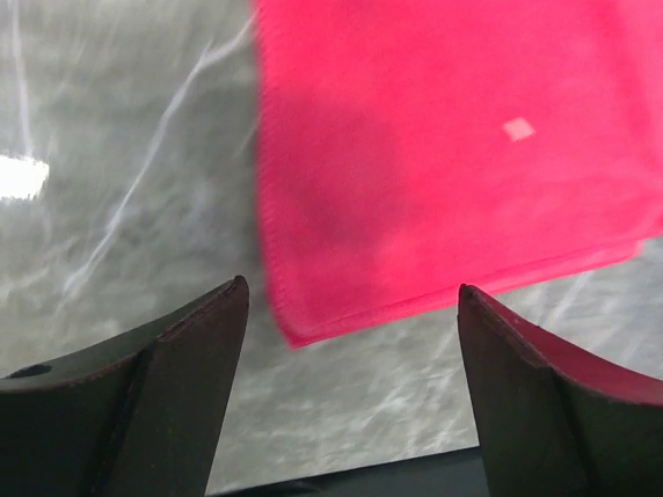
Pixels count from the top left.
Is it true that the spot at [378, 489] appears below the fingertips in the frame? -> Yes.
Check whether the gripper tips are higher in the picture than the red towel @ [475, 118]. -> No.
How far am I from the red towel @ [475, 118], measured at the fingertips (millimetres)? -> 126 millimeters.
